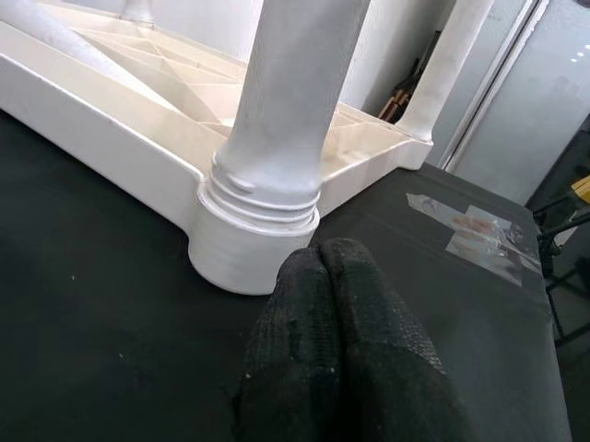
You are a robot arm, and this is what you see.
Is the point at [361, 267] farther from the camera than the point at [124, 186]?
nope
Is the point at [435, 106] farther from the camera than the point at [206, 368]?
yep
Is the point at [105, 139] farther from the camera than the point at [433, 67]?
nope
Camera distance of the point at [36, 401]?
4.3 inches
